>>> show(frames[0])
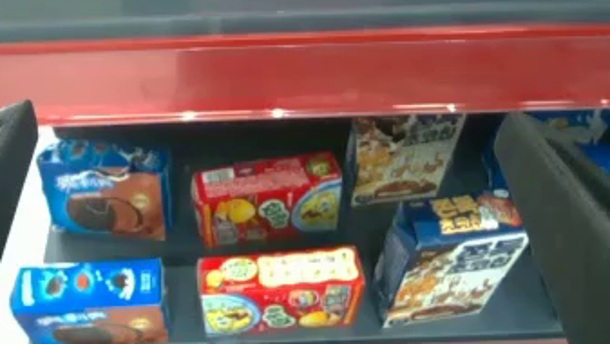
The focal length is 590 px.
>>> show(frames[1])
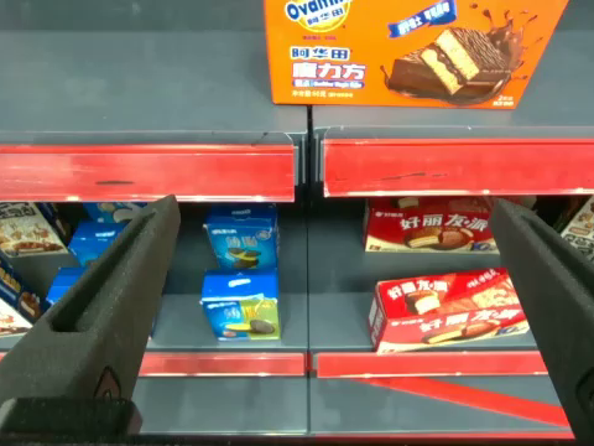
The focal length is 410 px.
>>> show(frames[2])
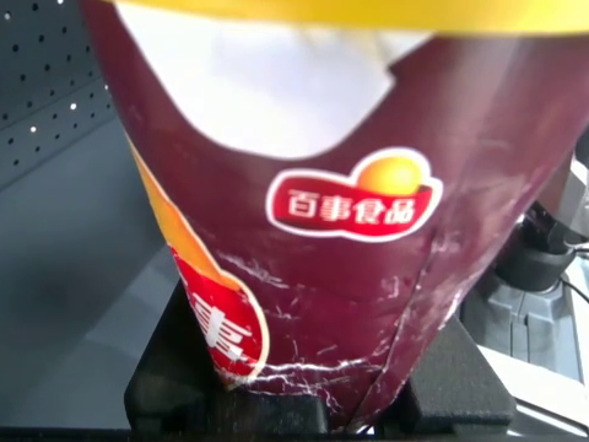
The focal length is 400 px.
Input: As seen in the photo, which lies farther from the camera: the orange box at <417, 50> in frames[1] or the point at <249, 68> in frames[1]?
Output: point at <249, 68> in frames[1]
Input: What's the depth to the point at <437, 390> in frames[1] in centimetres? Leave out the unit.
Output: 90.9
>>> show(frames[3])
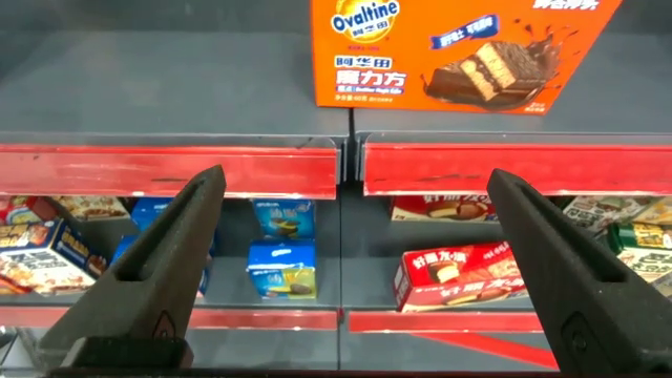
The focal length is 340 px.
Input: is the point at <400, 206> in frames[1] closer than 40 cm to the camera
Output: no
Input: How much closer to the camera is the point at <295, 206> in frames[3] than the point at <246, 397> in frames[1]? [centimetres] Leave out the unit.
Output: 24.3
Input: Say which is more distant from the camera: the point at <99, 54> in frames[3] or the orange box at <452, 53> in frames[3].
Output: point at <99, 54> in frames[3]
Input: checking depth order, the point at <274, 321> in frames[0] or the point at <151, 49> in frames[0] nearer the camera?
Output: point at <151, 49> in frames[0]
